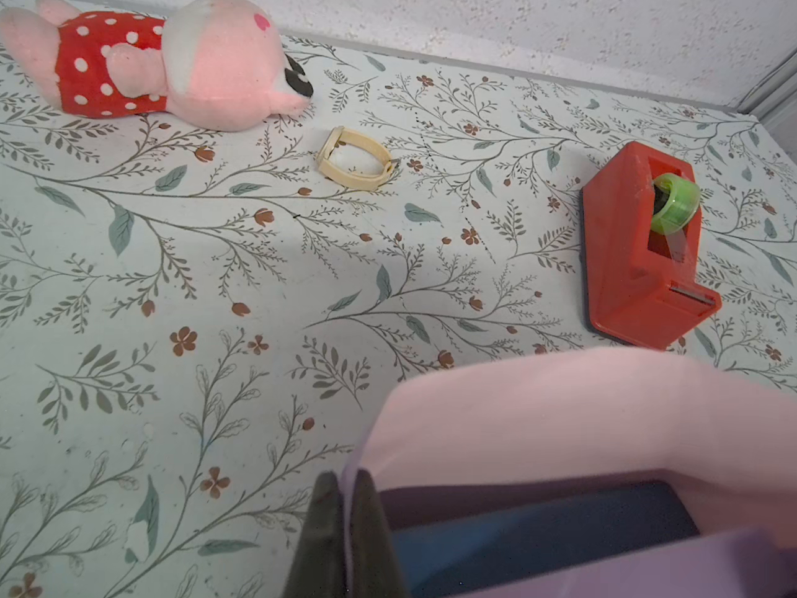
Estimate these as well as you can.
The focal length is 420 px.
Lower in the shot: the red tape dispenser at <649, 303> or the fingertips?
The fingertips are lower in the shot.

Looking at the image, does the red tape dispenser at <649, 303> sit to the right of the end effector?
yep

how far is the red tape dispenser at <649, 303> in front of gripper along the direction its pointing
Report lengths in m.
0.183 metres in the pointing direction.

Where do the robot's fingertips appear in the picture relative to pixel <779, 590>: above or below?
In the picture, the robot's fingertips are above pixel <779, 590>.

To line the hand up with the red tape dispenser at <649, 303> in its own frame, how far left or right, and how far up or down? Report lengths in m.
Go 0.215 metres to the right and 0.070 metres down.

